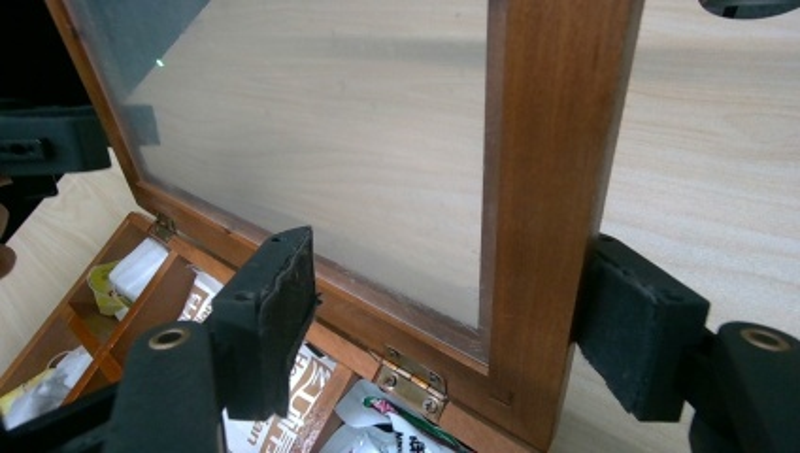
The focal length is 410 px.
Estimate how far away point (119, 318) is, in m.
0.24
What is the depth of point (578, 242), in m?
0.07
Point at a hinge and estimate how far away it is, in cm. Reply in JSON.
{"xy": [406, 380], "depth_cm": 12.7}
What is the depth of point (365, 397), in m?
0.13
